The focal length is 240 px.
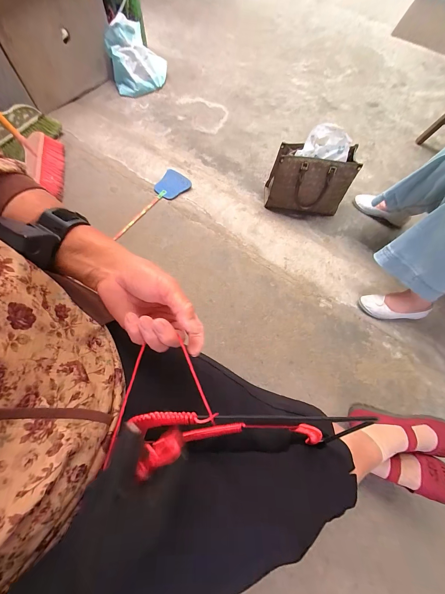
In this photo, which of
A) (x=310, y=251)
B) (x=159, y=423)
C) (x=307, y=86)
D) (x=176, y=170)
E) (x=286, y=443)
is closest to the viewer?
(x=159, y=423)

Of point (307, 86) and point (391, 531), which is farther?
point (307, 86)

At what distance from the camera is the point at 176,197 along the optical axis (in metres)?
1.032

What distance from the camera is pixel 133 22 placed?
1394 mm

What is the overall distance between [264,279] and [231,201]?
0.411 m

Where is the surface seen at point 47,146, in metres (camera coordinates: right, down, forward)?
(-0.769, -0.664, 1.059)

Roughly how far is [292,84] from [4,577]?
2058 millimetres

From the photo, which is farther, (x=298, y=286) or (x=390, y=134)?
(x=390, y=134)

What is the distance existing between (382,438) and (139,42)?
6.847 ft

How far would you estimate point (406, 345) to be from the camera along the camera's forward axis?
2.692ft

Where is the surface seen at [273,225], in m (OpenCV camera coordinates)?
(0.215, -0.300, 1.010)

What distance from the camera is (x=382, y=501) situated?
2.061 feet

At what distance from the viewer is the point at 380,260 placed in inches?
30.34

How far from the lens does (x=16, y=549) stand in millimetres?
181

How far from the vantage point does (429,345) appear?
32.37 inches

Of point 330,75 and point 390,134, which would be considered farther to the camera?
point 330,75

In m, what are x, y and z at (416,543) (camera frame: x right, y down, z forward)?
(0.493, 0.627, 0.611)

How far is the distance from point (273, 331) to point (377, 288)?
1.463 ft

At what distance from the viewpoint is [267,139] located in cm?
125.5

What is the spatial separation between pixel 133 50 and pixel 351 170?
1425 mm

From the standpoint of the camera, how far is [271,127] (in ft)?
4.358

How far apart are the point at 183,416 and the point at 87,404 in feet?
0.303

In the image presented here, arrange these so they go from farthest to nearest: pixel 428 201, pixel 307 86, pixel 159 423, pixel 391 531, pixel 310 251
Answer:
1. pixel 307 86
2. pixel 310 251
3. pixel 428 201
4. pixel 391 531
5. pixel 159 423
